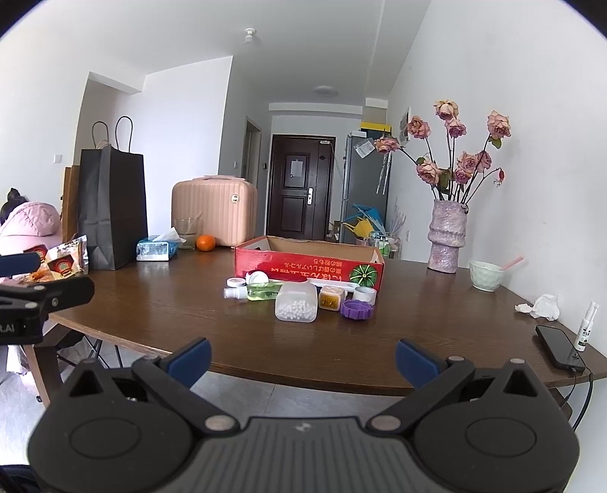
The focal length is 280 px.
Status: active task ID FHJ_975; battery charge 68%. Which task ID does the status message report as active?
The status message reports the active task ID as FHJ_975.
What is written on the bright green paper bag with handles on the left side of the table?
The paper bag with handles is not bright green; it is dark grey or black, and no writing is legible on it.
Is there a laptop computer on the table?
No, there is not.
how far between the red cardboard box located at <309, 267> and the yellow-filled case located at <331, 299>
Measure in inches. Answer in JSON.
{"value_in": 5.1}
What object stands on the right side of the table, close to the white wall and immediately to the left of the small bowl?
It is a pinkish-purple vase holding pink flowers.
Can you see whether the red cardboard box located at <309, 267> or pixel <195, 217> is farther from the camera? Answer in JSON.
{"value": "pixel <195, 217>"}
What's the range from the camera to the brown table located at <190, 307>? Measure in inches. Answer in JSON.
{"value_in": 17.6}
